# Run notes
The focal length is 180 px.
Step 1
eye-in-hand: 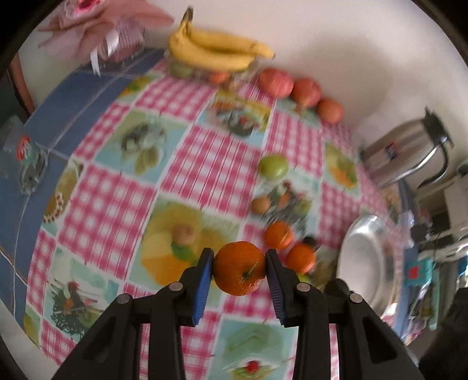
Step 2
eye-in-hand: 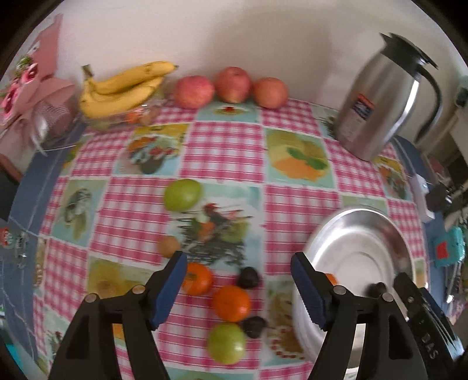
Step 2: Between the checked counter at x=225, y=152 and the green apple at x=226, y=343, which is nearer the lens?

I'd say the green apple.

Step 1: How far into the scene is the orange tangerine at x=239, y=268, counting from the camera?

The orange tangerine at x=239, y=268 sits about 108 mm away.

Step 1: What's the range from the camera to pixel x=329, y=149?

That's 348 mm.

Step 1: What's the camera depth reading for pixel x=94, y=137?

I'd estimate 207 mm.

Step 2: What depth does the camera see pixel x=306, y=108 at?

It's 350 mm away.

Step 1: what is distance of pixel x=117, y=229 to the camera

188 mm.

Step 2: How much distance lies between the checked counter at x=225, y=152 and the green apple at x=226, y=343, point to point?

Straight line: 254 mm.

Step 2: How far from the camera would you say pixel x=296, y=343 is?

Somewhere near 165 mm.

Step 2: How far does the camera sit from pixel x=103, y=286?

Somewhere near 158 mm.

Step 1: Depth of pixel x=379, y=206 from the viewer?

It's 360 mm away.

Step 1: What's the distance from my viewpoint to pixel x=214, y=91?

I'd estimate 305 mm.

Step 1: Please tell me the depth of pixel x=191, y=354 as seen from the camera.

161 mm, roughly.

